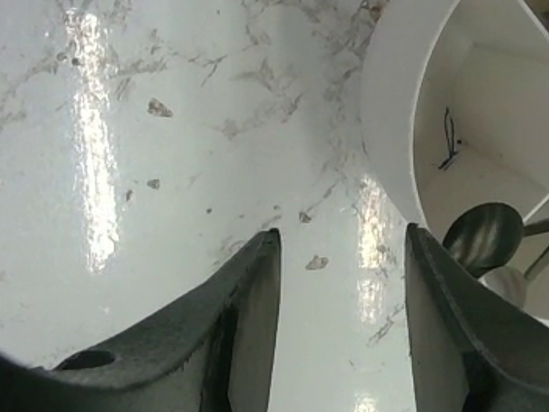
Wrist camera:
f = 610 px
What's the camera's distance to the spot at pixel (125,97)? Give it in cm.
About 26.6 centimetres
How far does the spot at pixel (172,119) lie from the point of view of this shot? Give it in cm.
About 27.1 centimetres
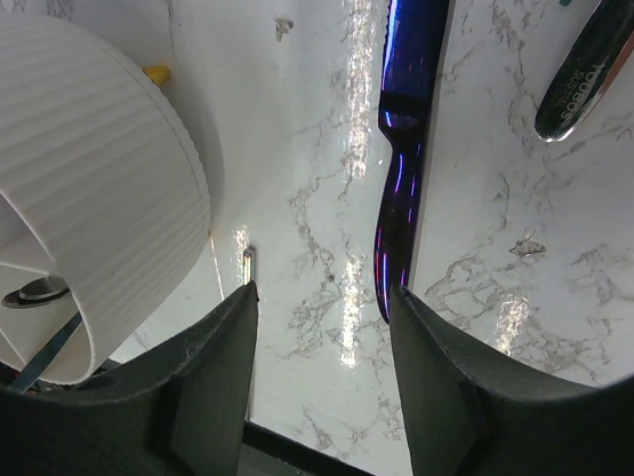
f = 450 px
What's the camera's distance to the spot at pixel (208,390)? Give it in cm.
About 8.9 centimetres
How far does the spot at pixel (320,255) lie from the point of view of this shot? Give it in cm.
About 22.5 centimetres
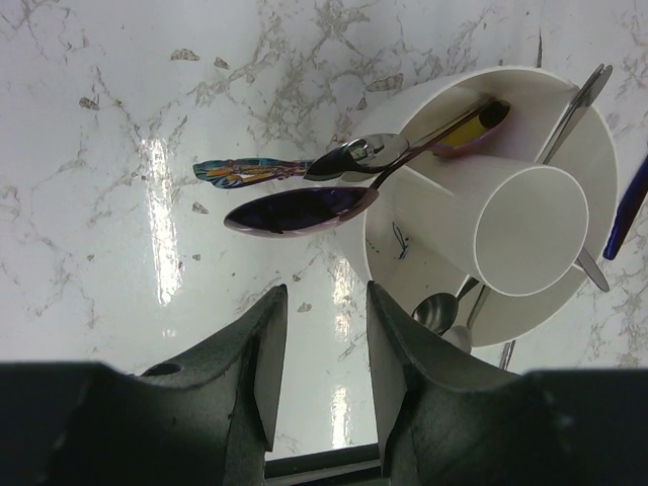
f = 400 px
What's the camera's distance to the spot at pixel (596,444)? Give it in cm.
About 3.0 centimetres
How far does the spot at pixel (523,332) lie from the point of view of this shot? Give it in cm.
About 22.9 centimetres
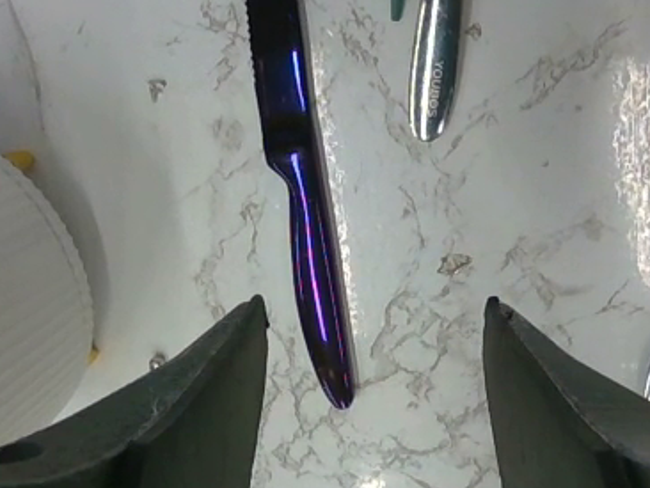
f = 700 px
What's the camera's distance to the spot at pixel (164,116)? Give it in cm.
About 26.5 centimetres
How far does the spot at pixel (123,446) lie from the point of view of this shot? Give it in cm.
About 7.9 centimetres
